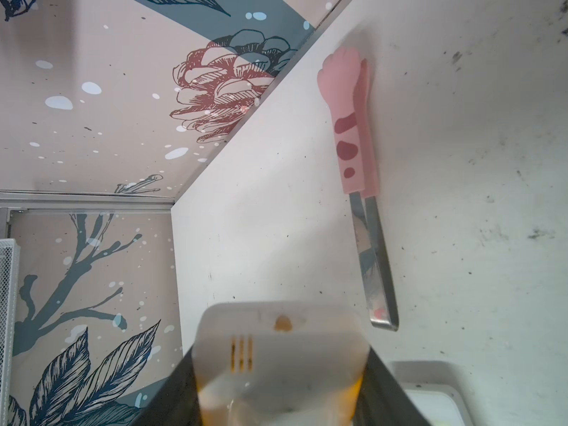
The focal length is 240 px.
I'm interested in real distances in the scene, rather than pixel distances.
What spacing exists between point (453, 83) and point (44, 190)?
0.799 meters

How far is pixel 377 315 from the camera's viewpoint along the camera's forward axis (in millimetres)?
219

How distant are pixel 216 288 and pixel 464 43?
48.3 centimetres

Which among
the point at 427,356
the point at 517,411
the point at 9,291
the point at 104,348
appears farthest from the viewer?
the point at 104,348

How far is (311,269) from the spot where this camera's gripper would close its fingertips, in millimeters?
194

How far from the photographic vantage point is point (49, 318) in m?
0.545

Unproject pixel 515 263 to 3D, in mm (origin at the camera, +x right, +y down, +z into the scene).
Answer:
(147, 30, 154)

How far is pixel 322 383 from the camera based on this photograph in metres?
0.071

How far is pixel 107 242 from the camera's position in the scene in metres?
0.647

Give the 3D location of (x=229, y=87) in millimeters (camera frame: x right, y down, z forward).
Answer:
(-88, -189, 380)

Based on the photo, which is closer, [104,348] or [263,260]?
[263,260]

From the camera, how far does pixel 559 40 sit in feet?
0.455

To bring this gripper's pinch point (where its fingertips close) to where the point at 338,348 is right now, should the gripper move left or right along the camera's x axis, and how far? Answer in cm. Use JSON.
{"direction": "right", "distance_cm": 1.8}

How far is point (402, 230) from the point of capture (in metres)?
0.206

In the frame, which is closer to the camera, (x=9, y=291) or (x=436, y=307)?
(x=436, y=307)

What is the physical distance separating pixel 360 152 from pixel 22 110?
0.487 m

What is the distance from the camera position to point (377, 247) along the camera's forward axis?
21.6cm

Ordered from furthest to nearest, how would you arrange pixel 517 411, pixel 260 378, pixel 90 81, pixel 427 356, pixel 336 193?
pixel 90 81 > pixel 336 193 > pixel 427 356 > pixel 517 411 > pixel 260 378

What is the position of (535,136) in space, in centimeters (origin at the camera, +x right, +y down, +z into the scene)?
(15.3, -4.3, 14.6)

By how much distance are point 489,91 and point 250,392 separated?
0.215 m

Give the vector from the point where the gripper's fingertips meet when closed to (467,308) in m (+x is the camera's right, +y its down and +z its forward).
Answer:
(0.133, 0.015, 0.078)

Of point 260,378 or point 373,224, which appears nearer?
point 260,378

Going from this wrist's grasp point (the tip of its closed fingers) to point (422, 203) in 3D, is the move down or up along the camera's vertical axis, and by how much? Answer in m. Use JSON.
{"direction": "up", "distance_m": 0.056}

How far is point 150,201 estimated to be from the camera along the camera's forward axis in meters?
0.718

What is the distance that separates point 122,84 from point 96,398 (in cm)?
65.5

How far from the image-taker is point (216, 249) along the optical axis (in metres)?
0.482

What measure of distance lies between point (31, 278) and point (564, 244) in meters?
0.850
